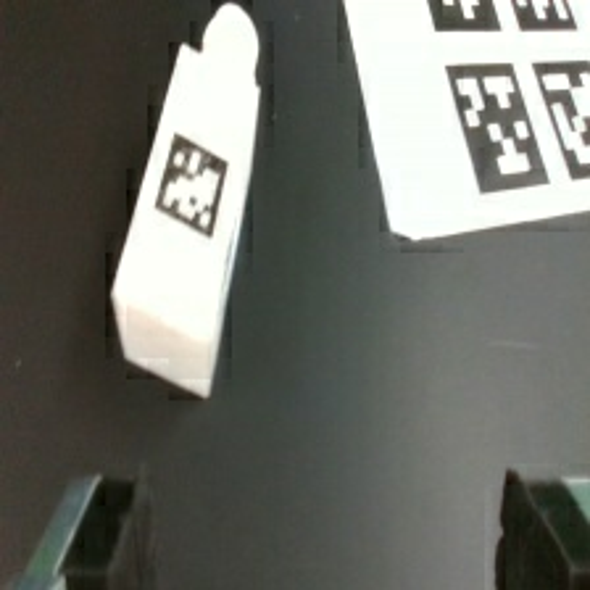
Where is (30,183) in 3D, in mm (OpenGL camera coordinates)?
(-107, 24, -166)

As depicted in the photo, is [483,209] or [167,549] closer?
[167,549]

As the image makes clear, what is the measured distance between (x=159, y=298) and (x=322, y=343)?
0.229 feet

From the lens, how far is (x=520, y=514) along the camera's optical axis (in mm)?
78

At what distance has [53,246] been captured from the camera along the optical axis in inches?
6.36

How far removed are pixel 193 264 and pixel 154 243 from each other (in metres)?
0.013

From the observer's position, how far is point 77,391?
14.9 cm

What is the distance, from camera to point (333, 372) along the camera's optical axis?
0.566ft

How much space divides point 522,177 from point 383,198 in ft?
0.276

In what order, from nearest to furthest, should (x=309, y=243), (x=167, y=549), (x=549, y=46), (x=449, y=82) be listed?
(x=167, y=549)
(x=309, y=243)
(x=449, y=82)
(x=549, y=46)

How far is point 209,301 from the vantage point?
136mm

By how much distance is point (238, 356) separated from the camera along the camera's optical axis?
0.543 feet

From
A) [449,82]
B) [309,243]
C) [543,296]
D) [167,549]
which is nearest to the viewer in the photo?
[167,549]

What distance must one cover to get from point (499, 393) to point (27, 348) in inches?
7.52

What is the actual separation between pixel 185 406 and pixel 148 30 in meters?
0.107

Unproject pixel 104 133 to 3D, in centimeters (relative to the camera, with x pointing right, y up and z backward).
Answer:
(-8.4, 3.8, -17.9)

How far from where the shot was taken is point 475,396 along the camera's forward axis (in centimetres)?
18.4

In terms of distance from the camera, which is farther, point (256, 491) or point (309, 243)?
point (309, 243)

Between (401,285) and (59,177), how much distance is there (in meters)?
0.148

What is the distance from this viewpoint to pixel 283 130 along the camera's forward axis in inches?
7.87

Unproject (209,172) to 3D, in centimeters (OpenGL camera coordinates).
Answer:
(-3.2, 2.4, -15.0)

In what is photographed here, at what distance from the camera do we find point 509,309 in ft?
0.658

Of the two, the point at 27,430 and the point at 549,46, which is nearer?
the point at 27,430
